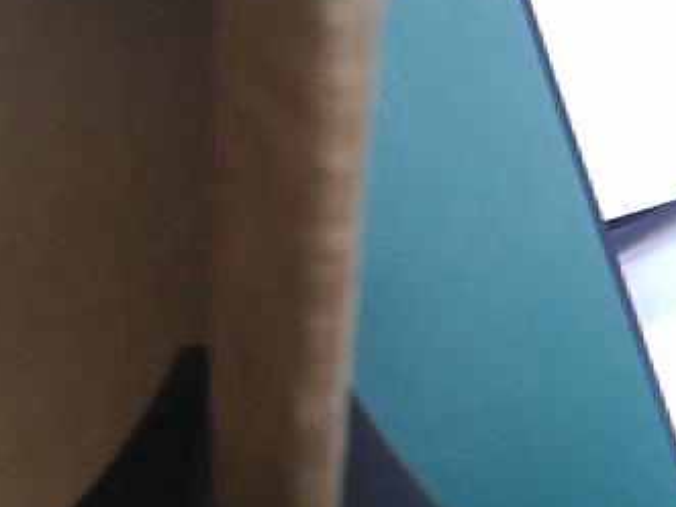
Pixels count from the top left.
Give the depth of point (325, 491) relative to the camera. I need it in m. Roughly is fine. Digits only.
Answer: 0.09
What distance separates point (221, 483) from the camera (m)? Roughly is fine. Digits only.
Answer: 0.09
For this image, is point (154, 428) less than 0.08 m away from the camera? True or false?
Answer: False.
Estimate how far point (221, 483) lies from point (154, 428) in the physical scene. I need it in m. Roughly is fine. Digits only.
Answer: 0.01
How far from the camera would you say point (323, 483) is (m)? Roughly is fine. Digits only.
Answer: 0.09
